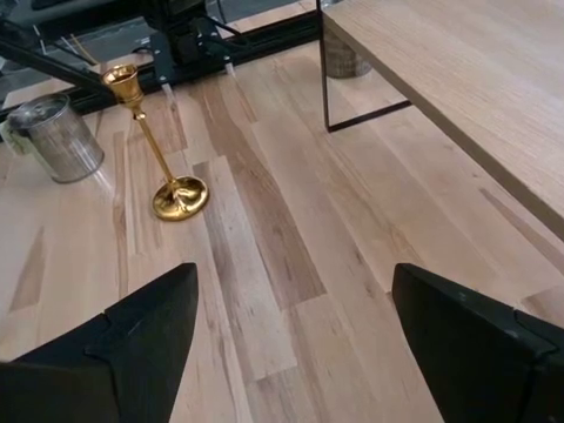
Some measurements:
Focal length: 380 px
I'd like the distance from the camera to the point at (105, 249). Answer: Roughly 16.2 in
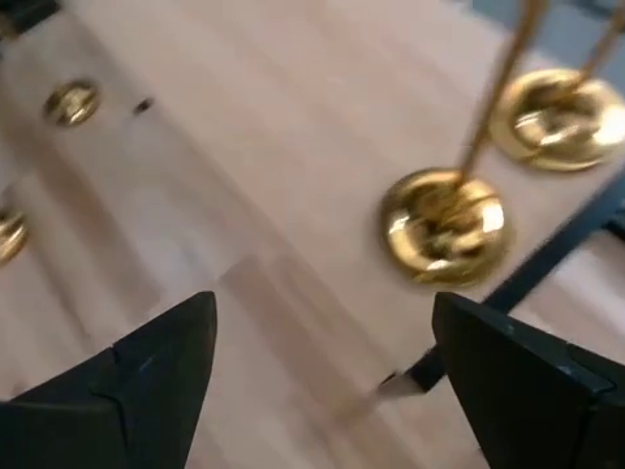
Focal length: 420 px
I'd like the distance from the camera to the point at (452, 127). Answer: Roughly 9.9 in
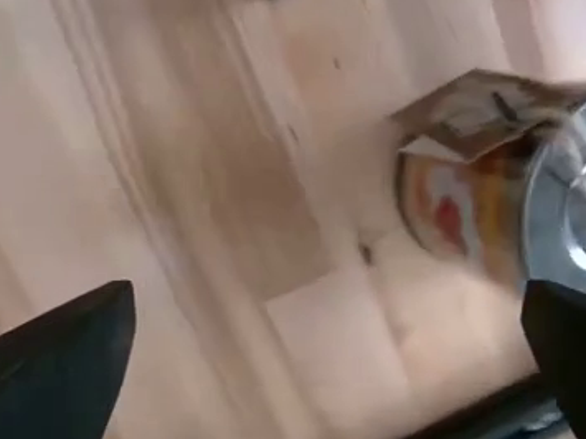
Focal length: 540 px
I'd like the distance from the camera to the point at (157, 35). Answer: Roughly 8.0 in
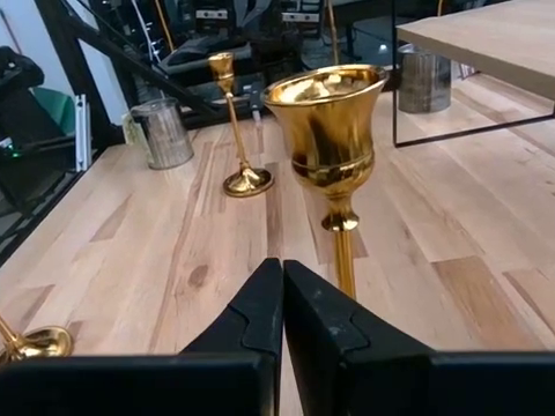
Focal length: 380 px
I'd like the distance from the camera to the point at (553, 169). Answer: Roughly 15.8 in
